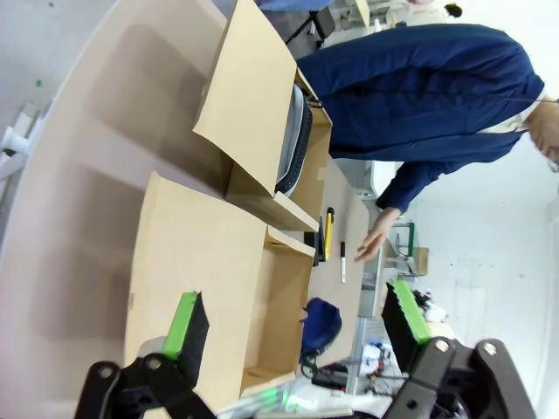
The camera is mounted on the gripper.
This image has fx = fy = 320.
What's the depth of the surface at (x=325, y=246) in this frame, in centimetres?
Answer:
Approximately 84 cm.
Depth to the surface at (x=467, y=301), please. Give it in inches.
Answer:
Approximately 118 in.
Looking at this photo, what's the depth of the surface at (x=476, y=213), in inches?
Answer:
Approximately 129 in.
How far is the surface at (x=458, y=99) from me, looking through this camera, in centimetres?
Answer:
Approximately 61 cm.
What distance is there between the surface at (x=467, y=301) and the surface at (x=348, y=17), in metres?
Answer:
Approximately 3.14 m.
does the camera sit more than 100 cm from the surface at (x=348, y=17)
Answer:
Yes.
